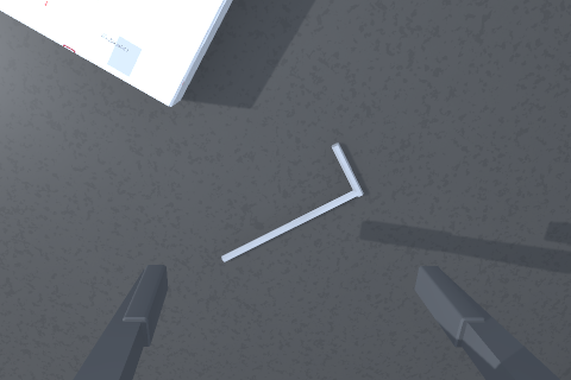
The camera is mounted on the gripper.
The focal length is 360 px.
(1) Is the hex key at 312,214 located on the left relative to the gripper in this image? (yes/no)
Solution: No.
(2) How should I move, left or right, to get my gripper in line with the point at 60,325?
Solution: Left.
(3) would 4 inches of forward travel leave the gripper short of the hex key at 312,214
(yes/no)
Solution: No.
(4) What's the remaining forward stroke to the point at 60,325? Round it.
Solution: 7 centimetres.
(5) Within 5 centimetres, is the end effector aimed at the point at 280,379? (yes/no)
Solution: No.
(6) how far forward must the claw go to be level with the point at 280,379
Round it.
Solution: 7 centimetres.
